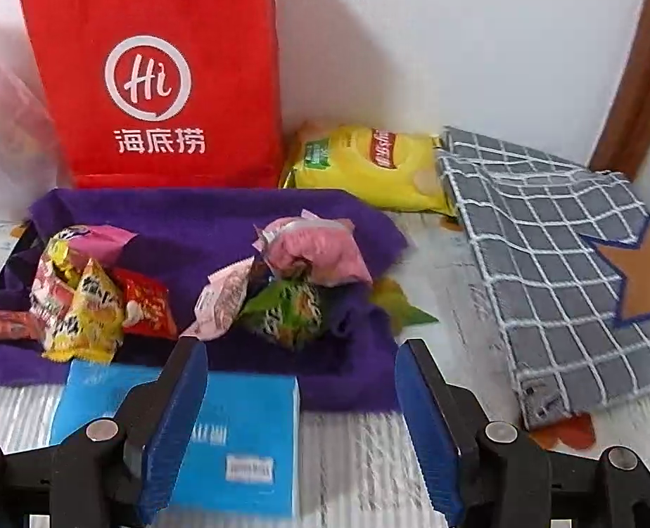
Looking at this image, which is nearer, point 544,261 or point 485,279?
point 485,279

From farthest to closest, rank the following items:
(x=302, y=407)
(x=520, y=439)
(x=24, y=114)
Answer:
(x=24, y=114) → (x=302, y=407) → (x=520, y=439)

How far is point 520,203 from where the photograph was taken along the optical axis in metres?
0.445

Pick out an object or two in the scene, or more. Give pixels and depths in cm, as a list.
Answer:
- yellow chips bag (370, 166): 44.4 cm
- flat blue pack (237, 434): 22.8 cm
- red paper bag (159, 68): 32.6 cm
- purple cloth (208, 216): 42.5 cm

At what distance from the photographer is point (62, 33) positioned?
28.9 cm

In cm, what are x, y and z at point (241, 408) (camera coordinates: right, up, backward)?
(-4.7, -8.5, -23.9)

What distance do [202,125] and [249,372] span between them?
0.221 m

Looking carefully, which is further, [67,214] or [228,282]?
[67,214]

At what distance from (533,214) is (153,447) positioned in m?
0.458

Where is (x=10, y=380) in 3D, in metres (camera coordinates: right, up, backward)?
(-0.250, -0.099, -0.272)

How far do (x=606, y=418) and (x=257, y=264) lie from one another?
1.076ft

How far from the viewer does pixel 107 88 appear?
337mm

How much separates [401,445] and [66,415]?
224 millimetres

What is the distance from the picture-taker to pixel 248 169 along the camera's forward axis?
405 millimetres

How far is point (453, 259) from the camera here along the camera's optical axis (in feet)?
1.349

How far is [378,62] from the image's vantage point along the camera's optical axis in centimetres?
44.3

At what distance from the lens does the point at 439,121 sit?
1.643 feet

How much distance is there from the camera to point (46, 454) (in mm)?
67
